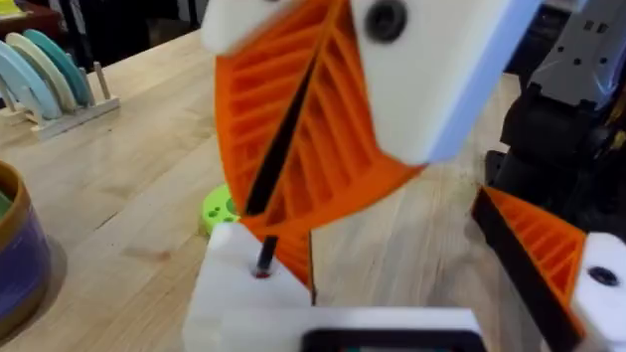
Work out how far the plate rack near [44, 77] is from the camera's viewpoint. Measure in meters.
0.466 meters
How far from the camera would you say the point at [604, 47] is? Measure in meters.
0.316 meters
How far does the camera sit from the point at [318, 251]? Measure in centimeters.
36.8 centimeters
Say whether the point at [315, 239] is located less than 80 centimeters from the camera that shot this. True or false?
True
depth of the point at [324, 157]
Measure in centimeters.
12.5 centimeters
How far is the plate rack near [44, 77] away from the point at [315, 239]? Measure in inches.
16.1 inches
